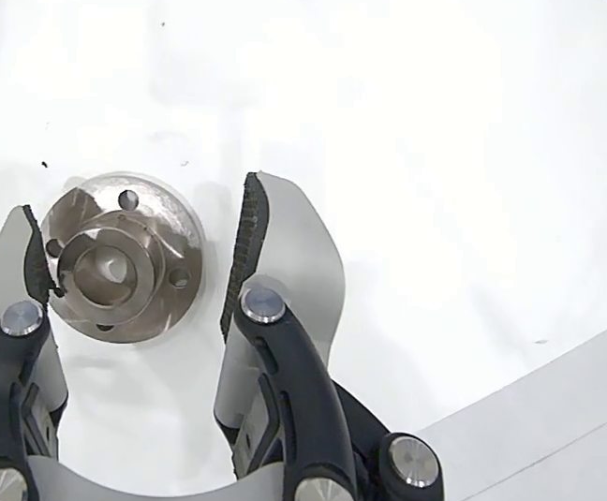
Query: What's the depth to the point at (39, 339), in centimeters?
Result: 6.8 cm from the camera.
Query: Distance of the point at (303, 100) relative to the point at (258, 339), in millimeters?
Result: Just about 91 mm.
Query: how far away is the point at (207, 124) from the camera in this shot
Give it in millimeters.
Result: The depth is 140 mm.
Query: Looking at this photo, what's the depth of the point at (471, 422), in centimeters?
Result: About 100.9 cm.
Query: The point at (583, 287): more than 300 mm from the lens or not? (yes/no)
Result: No.
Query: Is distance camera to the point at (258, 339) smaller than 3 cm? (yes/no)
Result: No.
